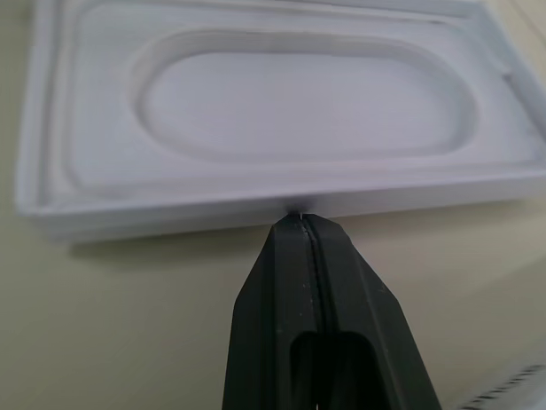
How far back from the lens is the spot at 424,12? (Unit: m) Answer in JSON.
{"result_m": 0.163}
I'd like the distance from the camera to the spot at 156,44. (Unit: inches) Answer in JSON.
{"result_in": 4.4}
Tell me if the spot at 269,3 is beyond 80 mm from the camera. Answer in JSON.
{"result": true}
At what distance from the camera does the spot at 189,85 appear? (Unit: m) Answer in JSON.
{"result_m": 0.114}
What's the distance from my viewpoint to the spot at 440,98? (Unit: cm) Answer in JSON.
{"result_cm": 14.3}
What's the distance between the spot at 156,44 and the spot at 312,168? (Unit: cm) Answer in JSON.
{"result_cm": 6.5}
